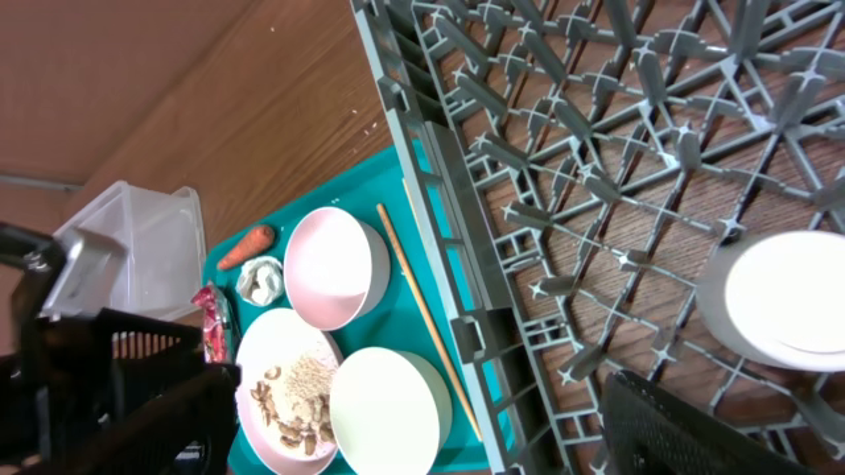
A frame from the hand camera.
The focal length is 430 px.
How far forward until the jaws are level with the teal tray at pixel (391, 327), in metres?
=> 0.28
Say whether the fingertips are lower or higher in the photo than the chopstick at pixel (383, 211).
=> Lower.
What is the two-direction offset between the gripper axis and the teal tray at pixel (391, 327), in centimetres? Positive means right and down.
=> -3, 19
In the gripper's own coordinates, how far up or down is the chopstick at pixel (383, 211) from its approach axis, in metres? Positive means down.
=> 0.09
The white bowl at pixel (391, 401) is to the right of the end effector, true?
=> No.
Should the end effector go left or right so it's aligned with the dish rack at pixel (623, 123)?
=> right
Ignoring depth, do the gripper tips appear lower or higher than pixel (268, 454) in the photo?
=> Higher.
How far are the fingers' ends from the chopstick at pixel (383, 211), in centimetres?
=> 35
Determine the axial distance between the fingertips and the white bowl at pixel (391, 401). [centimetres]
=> 21
